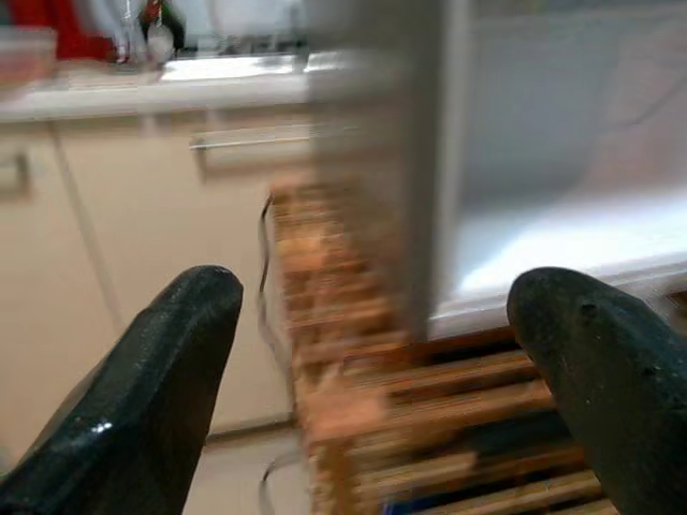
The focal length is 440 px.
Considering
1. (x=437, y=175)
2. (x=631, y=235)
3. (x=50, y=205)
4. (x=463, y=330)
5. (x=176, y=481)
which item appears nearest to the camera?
(x=176, y=481)

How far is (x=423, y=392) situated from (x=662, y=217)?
33.2cm

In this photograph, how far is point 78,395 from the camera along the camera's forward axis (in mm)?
59

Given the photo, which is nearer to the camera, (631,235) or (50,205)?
(631,235)

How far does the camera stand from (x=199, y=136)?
25.93 inches

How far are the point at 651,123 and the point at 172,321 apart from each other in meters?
0.562

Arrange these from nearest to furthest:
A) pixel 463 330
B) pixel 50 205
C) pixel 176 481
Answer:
1. pixel 176 481
2. pixel 463 330
3. pixel 50 205

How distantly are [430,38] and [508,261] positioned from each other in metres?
0.209

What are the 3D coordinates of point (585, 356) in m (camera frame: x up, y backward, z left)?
(-0.018, -0.076, -0.043)

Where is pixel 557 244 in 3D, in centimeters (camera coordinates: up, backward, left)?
(0.8, -38.7, -19.5)

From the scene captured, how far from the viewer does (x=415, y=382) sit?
0.978ft

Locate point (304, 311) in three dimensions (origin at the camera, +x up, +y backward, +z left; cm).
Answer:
(-5.2, -38.2, 3.2)

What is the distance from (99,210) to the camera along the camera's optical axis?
2.220 ft

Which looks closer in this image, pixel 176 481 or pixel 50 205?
pixel 176 481

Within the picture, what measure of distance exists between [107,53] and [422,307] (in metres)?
0.923

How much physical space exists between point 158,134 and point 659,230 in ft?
2.118

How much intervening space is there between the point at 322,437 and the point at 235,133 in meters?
0.519

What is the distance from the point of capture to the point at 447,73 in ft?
0.719

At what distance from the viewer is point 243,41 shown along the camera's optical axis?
2.936ft

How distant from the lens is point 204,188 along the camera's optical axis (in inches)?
27.14

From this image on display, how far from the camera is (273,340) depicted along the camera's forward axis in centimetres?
82.7

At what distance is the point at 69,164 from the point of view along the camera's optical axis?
64.0 centimetres

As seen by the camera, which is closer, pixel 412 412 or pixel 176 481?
pixel 176 481
